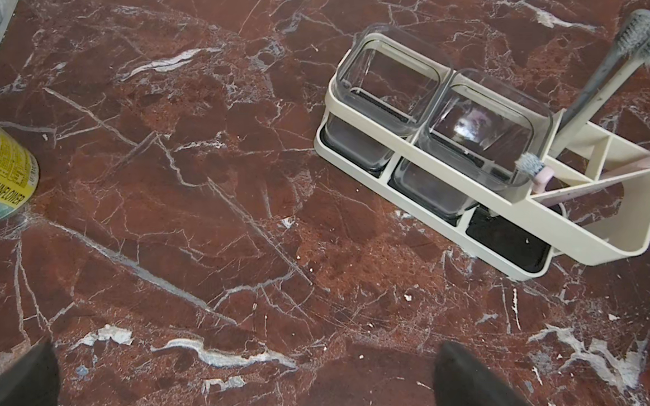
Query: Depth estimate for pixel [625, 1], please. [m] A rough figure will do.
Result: 0.52m.
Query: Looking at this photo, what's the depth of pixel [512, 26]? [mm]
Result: 488mm.
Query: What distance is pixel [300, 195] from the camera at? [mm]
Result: 385mm.
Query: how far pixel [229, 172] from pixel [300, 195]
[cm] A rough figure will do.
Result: 8cm.
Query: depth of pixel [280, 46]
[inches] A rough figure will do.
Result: 17in.
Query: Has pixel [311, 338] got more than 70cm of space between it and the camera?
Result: No.
